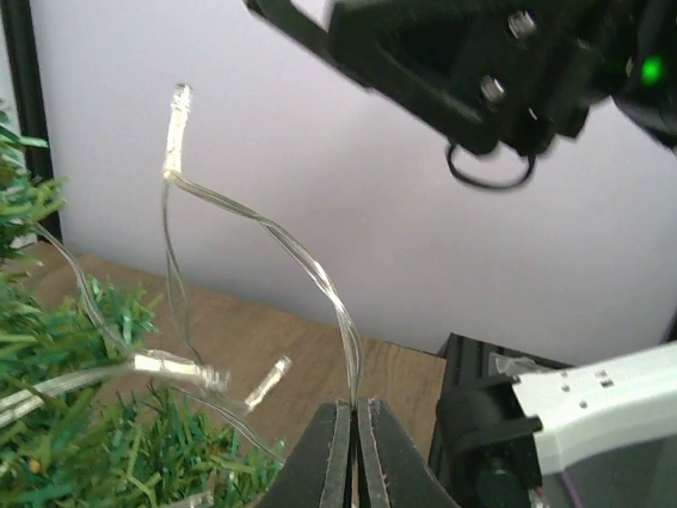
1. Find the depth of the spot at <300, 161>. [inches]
26.7 inches
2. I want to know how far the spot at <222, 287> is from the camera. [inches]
31.7 inches
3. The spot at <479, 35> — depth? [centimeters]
15.0 centimeters
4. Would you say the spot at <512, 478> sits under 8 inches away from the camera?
nope
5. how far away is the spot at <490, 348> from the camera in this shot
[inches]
26.9 inches
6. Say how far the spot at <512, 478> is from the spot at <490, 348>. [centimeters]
36.9 centimeters
